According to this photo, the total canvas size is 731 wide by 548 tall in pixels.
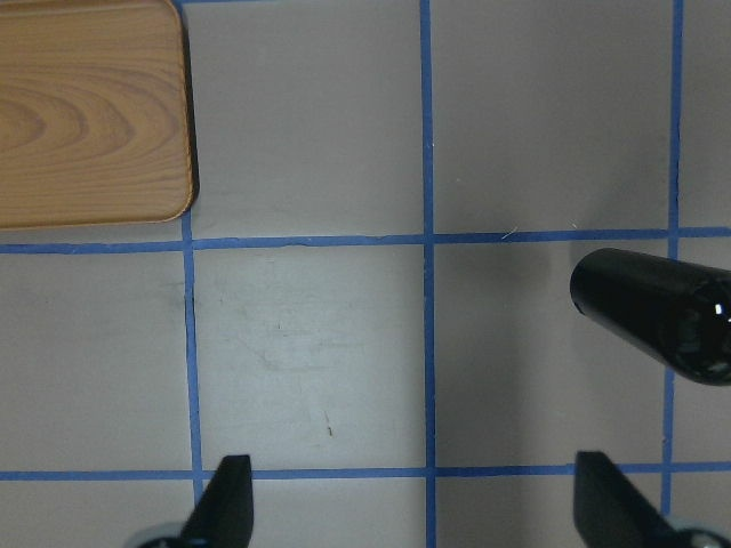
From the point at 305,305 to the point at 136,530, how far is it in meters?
0.297

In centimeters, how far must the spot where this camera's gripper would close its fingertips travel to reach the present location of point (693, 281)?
23.0

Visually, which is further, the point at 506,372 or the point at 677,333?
the point at 506,372

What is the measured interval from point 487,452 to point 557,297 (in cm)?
17.3

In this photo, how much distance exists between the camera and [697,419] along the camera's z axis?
0.533m

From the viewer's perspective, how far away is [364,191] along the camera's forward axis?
0.522 metres

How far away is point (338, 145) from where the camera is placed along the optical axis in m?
0.519

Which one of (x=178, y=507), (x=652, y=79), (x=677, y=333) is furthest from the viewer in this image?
(x=178, y=507)

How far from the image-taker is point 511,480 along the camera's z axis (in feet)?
1.772

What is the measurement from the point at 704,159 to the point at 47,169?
2.120 feet

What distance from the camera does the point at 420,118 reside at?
0.516 meters

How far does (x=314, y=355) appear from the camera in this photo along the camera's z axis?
534 millimetres

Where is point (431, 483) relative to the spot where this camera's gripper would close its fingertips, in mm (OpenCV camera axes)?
(50, 158, 381)

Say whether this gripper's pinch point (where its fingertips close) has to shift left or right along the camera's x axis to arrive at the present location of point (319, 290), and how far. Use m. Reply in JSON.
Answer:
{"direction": "left", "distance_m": 0.063}

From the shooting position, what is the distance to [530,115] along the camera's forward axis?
51.4cm

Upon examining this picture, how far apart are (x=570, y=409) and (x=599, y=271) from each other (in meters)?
0.191

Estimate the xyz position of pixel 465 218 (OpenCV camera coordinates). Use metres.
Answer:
(0.094, -0.054, 0.522)

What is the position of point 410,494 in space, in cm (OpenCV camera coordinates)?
(4.1, 22.8, 54.3)

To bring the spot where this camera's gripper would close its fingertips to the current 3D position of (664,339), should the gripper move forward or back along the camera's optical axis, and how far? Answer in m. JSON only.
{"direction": "forward", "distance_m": 0.145}

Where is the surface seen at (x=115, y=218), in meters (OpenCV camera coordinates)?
(-0.252, -0.054, 0.523)

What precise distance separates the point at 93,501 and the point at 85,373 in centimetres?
13.6

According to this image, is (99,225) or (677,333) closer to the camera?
(677,333)

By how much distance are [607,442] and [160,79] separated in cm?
57.3

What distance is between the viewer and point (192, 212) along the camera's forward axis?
526mm

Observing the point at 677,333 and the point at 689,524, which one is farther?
the point at 689,524

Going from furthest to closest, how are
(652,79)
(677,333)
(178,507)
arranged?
1. (178,507)
2. (652,79)
3. (677,333)

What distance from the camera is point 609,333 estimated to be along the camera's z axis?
528 millimetres
